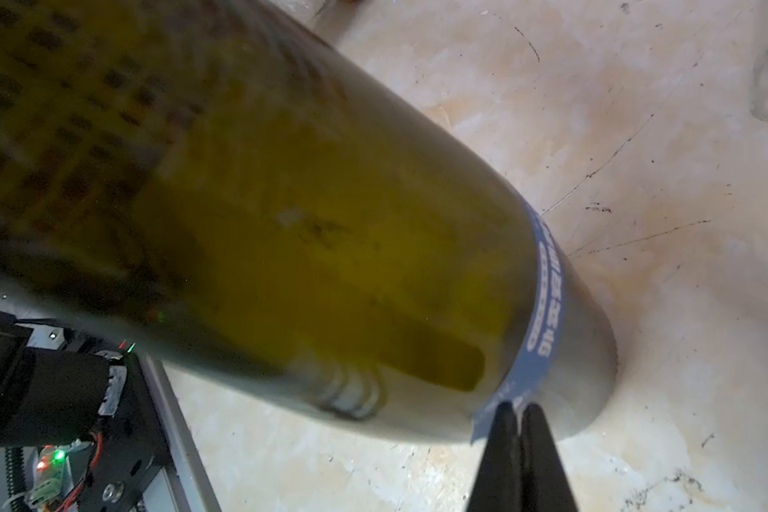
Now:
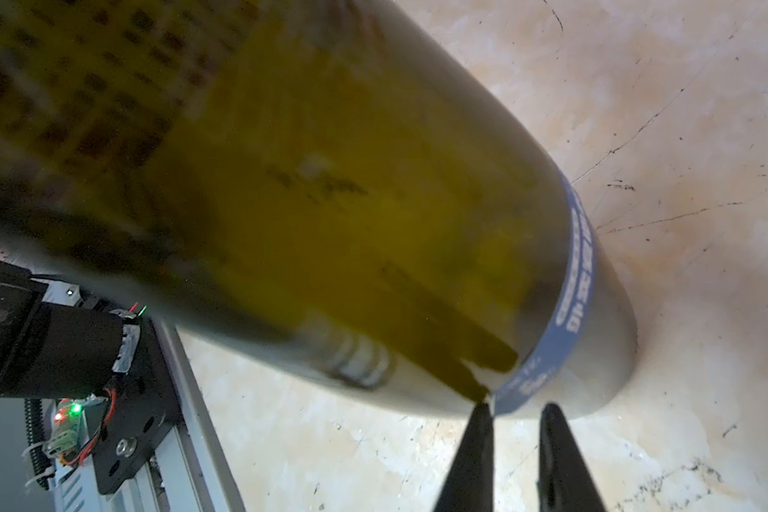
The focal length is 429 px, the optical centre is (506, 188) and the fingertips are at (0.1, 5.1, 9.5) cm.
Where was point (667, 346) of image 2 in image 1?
[646, 362]
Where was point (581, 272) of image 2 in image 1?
[550, 300]
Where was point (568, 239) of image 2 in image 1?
[537, 271]
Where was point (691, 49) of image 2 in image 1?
[659, 77]
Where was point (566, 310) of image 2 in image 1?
[537, 336]
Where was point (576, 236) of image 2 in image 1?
[544, 267]
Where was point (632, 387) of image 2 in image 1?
[614, 403]
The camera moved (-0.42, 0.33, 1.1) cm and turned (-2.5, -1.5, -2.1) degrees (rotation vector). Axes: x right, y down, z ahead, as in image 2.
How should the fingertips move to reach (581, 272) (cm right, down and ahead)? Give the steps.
Same point in image 1: (550, 300)
Lens distortion: small
Corrected for the turn = (550, 300) rotated by (2.5, 1.5, 2.1) degrees = (557, 282)
Parallax in x = 557 − 581 = -24 px
Pixels from centre = 557 − 506 = 51 px
Depth = (focal length × move right − pixels from centre × move ahead) / parallax = (429 × (-0.42) − 51 × 1.1) / (-24) = (-180.18 − 56.1) / (-24) = -236.28 / (-24) = 9.8 cm
Right of the camera = (x − centre x) × depth / focal length = (581 − 506) × 9.8 / 429 = 1.7 cm
Down from the camera = (y − centre y) × depth / focal length = (272 − 188) × 9.8 / 429 = 1.9 cm
From the fingertips = (right, down, depth) − fingertips = (1.7, 1.9, 9.8) − (0.1, 5.1, 9.5) = (1.6, -3.2, 0.3) cm
Would closing now pinch that exact spot? no
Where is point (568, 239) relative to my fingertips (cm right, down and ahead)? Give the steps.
Same point in image 1: (537, 271)
Lens distortion: small
Corrected for the turn = (537, 271) rotated by (2.5, 1.5, 2.1) degrees = (545, 253)
Parallax in x = 545 − 568 = -23 px
Pixels from centre = 545 − 506 = 39 px
Depth = (focal length × move right − pixels from centre × move ahead) / parallax = (429 × (-0.42) − 39 × 1.1) / (-23) = (-180.18 − 42.9) / (-23) = -223.08 / (-23) = 9.7 cm
Right of the camera = (x − centre x) × depth / focal length = (568 − 506) × 9.7 / 429 = 1.4 cm
Down from the camera = (y − centre y) × depth / focal length = (239 − 188) × 9.7 / 429 = 1.2 cm
From the fingertips = (right, down, depth) − fingertips = (1.4, 1.2, 9.7) − (0.1, 5.1, 9.5) = (1.3, -3.9, 0.2) cm
Would closing now pinch that exact spot? no
